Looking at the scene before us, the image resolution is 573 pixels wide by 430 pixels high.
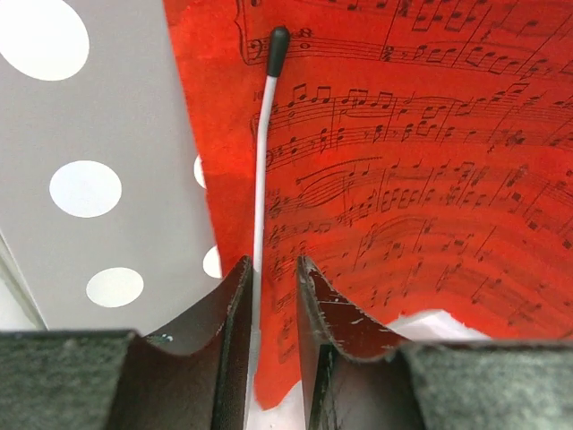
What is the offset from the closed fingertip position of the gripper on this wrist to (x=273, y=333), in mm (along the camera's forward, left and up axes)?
(5, 1, -28)

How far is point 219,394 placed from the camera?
2.39 inches

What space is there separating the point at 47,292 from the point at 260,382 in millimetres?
90

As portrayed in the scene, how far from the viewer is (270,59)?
10.1 centimetres

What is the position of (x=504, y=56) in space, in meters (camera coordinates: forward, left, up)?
(0.112, -0.063, 0.045)

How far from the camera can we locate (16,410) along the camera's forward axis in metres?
0.03

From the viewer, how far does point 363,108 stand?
0.12 m

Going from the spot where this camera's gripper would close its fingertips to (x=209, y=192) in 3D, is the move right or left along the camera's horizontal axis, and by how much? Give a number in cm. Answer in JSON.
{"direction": "left", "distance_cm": 1.9}

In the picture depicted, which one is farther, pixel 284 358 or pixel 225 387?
pixel 284 358

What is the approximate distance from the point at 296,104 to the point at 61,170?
0.230ft

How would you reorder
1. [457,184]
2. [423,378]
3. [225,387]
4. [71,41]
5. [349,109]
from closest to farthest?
1. [423,378]
2. [225,387]
3. [71,41]
4. [349,109]
5. [457,184]

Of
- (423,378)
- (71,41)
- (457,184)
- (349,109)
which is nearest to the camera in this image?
(423,378)

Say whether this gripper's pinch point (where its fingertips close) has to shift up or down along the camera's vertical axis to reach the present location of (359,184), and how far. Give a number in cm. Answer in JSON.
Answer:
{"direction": "up", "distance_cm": 3.0}

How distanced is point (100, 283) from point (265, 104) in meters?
0.09

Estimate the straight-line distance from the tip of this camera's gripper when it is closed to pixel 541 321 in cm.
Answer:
13.9

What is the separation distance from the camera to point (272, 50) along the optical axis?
0.10 metres

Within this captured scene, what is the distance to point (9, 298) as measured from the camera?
695 millimetres

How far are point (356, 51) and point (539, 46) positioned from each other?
0.05 metres

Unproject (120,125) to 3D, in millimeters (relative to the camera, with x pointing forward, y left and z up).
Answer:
(108, 47, 25)

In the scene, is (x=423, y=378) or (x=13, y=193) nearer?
(x=423, y=378)

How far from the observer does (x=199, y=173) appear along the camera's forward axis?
0.13 m

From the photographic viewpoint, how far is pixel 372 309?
0.610 feet

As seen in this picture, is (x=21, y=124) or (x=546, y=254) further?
(x=546, y=254)

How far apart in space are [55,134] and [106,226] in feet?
0.11

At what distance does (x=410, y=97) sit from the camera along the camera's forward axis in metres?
0.12

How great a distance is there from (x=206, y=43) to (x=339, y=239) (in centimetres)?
8.5

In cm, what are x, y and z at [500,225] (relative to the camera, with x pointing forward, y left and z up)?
(16.0, -8.8, -0.4)
